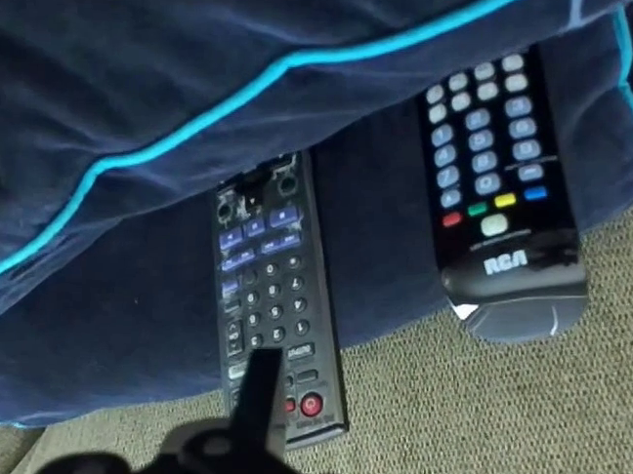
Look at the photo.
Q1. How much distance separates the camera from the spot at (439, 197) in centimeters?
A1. Approximately 25 centimeters.

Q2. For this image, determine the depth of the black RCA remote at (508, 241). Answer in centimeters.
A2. Approximately 23 centimeters.

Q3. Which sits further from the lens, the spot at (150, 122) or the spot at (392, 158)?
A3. The spot at (392, 158).

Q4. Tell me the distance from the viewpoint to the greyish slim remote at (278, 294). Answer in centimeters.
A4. Approximately 28 centimeters.

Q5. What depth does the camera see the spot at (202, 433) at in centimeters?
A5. Approximately 12 centimeters.

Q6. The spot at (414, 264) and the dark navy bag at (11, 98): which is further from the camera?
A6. The spot at (414, 264).

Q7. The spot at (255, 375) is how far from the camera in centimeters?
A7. Approximately 14 centimeters.

